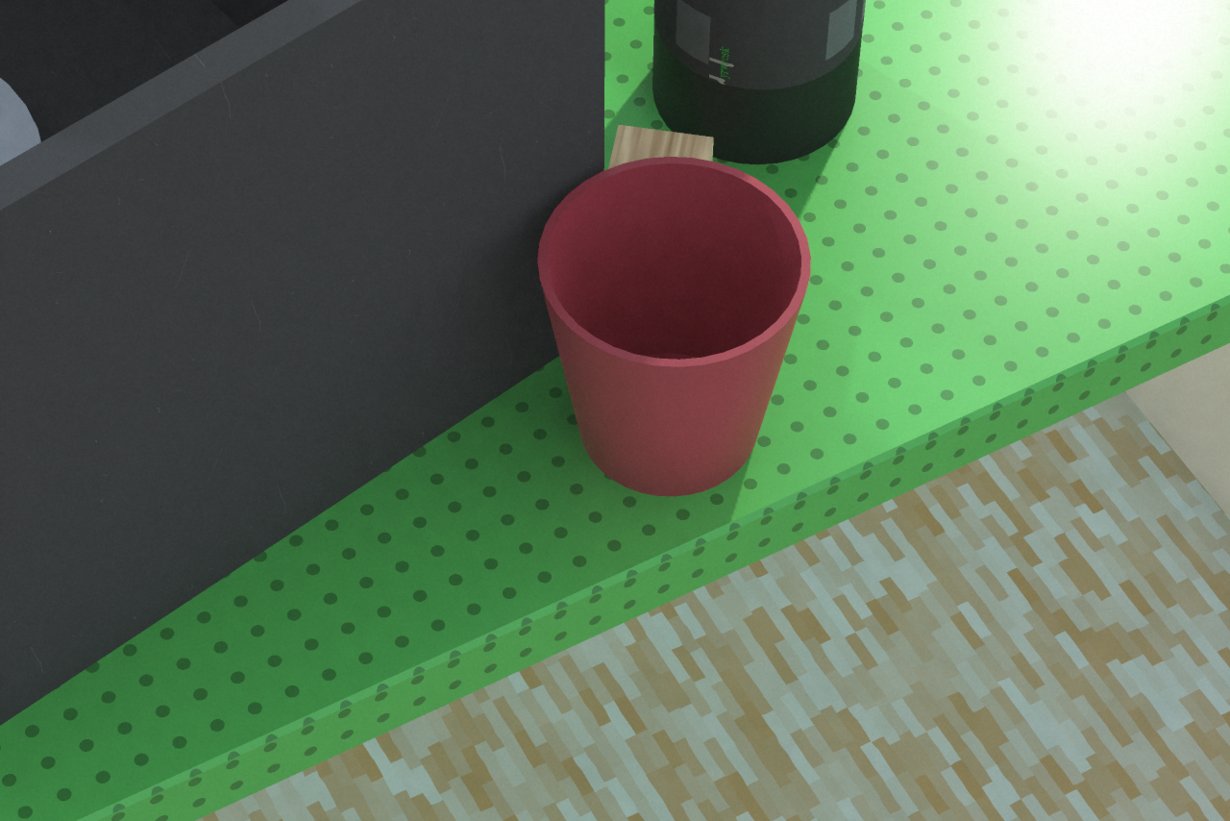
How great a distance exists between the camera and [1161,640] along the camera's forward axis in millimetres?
1879

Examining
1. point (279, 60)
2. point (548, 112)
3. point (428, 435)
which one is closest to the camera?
point (279, 60)

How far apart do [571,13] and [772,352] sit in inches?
4.94

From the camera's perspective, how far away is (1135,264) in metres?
1.083

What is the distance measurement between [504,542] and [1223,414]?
973 mm

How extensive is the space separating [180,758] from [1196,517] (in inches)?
43.38

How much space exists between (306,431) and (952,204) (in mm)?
266

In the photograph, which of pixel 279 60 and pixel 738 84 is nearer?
pixel 279 60

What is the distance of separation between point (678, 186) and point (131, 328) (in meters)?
0.208

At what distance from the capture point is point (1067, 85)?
44.69 inches

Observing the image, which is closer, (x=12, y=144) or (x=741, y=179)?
(x=741, y=179)

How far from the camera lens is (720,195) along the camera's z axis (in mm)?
998

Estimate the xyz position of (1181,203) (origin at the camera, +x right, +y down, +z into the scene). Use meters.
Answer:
(0.205, -0.075, 1.100)

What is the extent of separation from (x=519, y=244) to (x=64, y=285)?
193mm

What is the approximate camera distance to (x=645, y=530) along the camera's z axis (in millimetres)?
1012

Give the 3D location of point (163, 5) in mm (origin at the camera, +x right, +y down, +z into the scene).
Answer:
(-171, -154, 1153)

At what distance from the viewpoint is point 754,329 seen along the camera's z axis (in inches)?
40.20

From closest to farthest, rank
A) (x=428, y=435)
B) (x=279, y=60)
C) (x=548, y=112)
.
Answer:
(x=279, y=60) < (x=548, y=112) < (x=428, y=435)

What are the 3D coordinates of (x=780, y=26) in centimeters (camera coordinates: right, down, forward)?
(5.8, -13.3, 105.3)

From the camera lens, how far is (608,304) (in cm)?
102.6

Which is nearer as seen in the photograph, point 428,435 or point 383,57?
point 383,57

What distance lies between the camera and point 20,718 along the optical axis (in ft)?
3.172

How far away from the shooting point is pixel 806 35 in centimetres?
106.0
